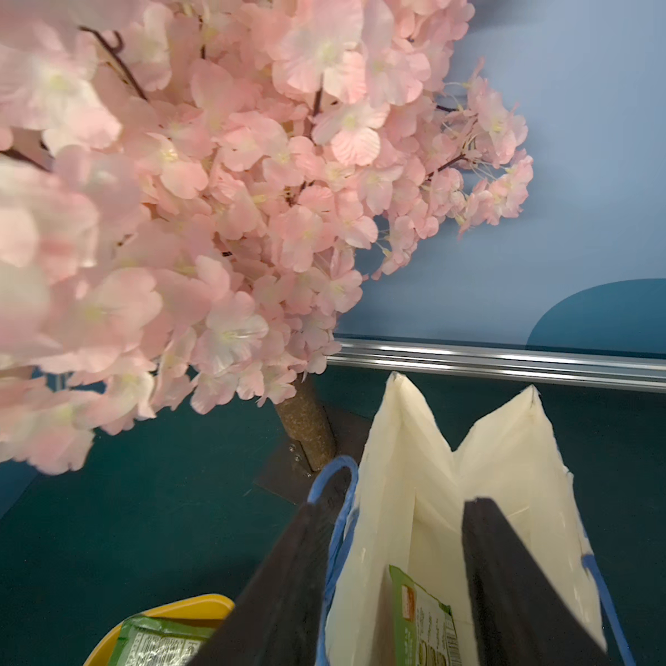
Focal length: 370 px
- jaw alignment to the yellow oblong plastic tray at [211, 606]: 18.9 centimetres to the left, then 34.8 centimetres down
